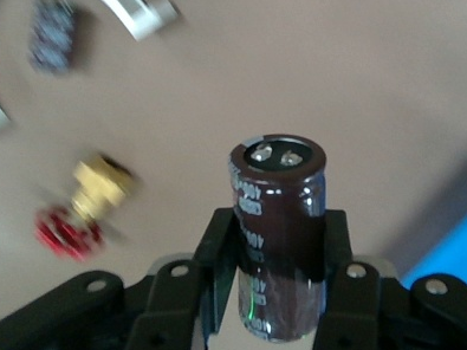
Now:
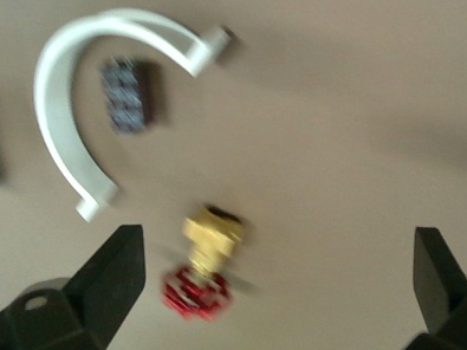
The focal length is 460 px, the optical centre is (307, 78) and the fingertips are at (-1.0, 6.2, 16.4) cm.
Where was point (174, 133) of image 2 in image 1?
[89, 82]
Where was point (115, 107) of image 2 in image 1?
[41, 43]
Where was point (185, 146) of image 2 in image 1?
[97, 96]
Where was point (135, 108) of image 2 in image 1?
[62, 50]
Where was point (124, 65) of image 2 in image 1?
[62, 8]
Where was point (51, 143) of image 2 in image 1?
out of view
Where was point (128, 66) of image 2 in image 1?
[66, 10]
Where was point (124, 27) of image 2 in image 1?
out of view
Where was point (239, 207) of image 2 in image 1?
[133, 162]
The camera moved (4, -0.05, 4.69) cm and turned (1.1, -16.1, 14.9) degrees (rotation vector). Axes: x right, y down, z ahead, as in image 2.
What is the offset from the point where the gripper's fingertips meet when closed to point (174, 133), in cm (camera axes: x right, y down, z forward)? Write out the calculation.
In image 1: (89, 82)
Lens distortion: small
Without the rotation = (89, 82) rotated by (-1.1, 16.1, -14.9) degrees = (239, 126)
Shift in x = 239 - 174 = 65 px
Pixels from centre = 239 - 307 = -68 px
Depth = (focal length * move right - pixels from centre * move ahead) / shift = (460 * 4 - (-68) * 4.69) / 65 = (1840 - (-318.92)) / 65 = 2158.92 / 65 = 33.2 cm
Right of the camera = (x - centre x) * depth / focal length = (174 - 307) * 33.2 / 460 = -9.6 cm
Down from the camera = (y - centre y) * depth / focal length = (133 - 78) * 33.2 / 460 = 4.0 cm
Offset = (right, down, depth) - fingertips = (-9.6, 4.0, 33.2) - (-1.0, 6.2, 16.4) = (-8.6, -2.2, 16.8) cm
Between the fingers? no
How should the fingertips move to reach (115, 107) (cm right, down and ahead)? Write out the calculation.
In image 1: (41, 43)
Lens distortion: small
Without the rotation = (41, 43) rotated by (-1.1, 16.1, -14.9) degrees = (193, 102)
Shift in x = 193 - 115 = 78 px
Pixels from centre = 193 - 307 = -114 px
Depth = (focal length * move right - pixels from centre * move ahead) / shift = (460 * 4 - (-114) * 4.69) / 78 = (1840 - (-534.66)) / 78 = 2374.66 / 78 = 30.4 cm
Right of the camera = (x - centre x) * depth / focal length = (115 - 307) * 30.4 / 460 = -12.7 cm
Down from the camera = (y - centre y) * depth / focal length = (107 - 78) * 30.4 / 460 = 1.9 cm
Offset = (right, down, depth) - fingertips = (-12.7, 1.9, 30.4) - (-1.0, 6.2, 16.4) = (-11.7, -4.3, 14.0) cm
Between the fingers? no
